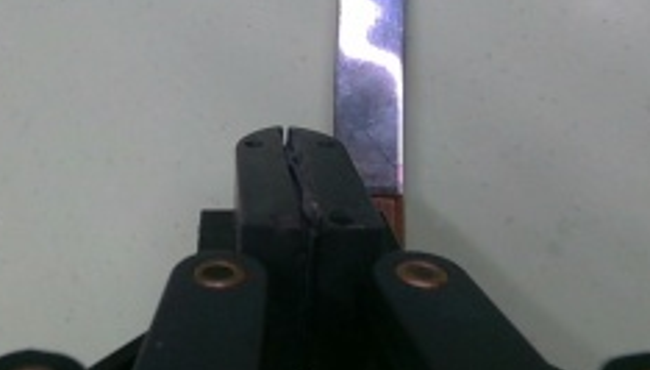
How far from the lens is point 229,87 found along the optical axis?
0.13m

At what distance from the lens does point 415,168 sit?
12.1 cm

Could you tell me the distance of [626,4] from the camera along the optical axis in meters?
0.13

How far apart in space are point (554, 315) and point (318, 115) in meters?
0.06

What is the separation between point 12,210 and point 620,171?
0.12 m

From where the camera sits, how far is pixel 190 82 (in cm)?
13.4

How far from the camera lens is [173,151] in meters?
0.13

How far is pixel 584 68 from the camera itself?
0.12 m

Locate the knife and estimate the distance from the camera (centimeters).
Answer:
(373, 45), 13.0 centimeters

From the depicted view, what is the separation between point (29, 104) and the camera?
0.454 feet

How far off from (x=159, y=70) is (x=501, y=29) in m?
0.07

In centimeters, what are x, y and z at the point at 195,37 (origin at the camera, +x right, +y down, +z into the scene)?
(-3.1, -3.5, 13.8)

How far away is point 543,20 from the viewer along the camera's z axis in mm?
128

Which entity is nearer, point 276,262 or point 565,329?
point 276,262

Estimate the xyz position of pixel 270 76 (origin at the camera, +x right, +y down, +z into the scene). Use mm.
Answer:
(-12, -24, 132)

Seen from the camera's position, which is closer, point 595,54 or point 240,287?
point 240,287

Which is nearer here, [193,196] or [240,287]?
[240,287]

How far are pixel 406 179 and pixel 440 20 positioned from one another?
0.04 metres
